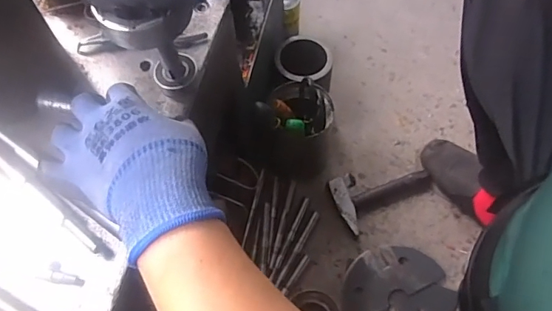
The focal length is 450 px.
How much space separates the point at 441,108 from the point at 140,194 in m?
0.82

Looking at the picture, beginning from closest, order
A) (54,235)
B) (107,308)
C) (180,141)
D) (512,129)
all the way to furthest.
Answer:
(180,141)
(107,308)
(54,235)
(512,129)

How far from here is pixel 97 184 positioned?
320 mm

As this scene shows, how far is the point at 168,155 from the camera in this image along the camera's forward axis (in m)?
0.30

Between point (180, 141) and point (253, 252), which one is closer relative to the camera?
point (180, 141)

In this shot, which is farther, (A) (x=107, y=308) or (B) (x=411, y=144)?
(B) (x=411, y=144)

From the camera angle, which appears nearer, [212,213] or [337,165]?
[212,213]

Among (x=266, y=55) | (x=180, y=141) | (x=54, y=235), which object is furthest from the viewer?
(x=266, y=55)

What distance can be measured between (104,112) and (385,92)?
0.74m

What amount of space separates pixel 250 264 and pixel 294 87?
556 mm

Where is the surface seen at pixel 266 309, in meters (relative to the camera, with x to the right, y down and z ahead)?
(-0.006, 0.089, 0.261)

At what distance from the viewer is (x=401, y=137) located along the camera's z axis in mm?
940

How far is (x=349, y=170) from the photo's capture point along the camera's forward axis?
0.91 meters

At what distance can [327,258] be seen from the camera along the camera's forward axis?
0.82m

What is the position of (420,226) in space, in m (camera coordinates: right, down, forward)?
(0.270, 0.134, 0.849)

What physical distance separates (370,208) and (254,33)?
1.269ft

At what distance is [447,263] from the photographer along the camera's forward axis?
2.658ft

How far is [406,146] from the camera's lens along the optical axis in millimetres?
929

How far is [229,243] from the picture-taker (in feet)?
0.93

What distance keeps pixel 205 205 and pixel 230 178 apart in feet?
1.50

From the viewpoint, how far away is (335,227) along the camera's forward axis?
0.83 meters

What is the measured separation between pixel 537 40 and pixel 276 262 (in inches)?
20.50

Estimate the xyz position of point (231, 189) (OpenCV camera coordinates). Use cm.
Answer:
(-7.6, 5.7, 76.0)
